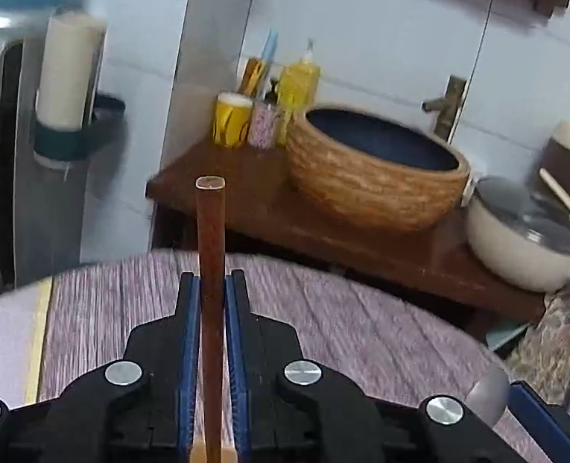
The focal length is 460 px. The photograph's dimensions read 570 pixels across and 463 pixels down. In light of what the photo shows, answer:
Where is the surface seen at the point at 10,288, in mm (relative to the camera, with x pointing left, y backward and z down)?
(502, -736, 122)

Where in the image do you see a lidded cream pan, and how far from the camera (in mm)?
(529, 232), 715 mm

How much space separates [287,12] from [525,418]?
1.067 metres

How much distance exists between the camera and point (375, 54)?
1.048 m

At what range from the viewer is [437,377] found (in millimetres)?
542

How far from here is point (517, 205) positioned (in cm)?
79.7

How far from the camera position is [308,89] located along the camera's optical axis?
105.5 centimetres

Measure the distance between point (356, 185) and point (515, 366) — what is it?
19.36 inches

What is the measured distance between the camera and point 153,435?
70 millimetres

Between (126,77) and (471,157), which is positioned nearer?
(126,77)

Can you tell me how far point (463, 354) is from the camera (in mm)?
594

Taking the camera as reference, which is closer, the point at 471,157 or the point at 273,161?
the point at 273,161

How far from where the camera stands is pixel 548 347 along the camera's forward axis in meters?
0.775

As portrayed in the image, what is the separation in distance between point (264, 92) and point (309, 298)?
2.146 ft

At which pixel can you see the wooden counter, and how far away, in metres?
(261, 193), 0.870 metres

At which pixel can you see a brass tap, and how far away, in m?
(447, 105), 0.984 m

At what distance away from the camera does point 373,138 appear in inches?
40.35

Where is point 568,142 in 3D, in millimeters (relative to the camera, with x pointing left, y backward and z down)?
(-659, -887, -173)

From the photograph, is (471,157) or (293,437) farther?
(471,157)

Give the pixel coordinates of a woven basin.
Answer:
(376, 157)

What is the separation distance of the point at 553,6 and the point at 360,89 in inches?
21.80
